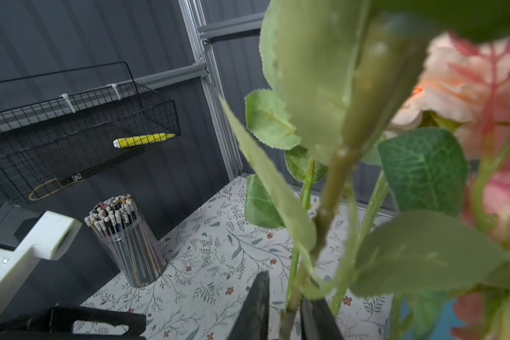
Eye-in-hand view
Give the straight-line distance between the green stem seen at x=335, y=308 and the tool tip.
~2.8 centimeters.
